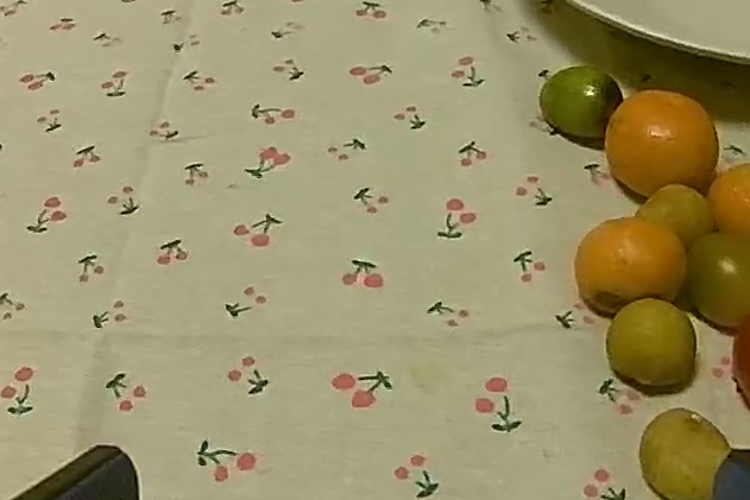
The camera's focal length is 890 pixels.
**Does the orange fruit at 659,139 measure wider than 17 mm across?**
Yes

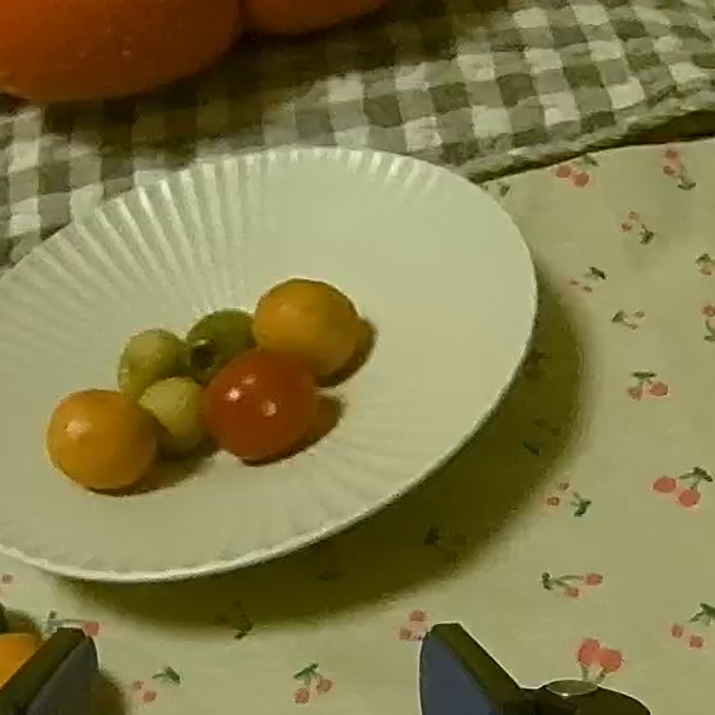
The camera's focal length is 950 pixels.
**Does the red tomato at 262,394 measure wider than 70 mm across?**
No

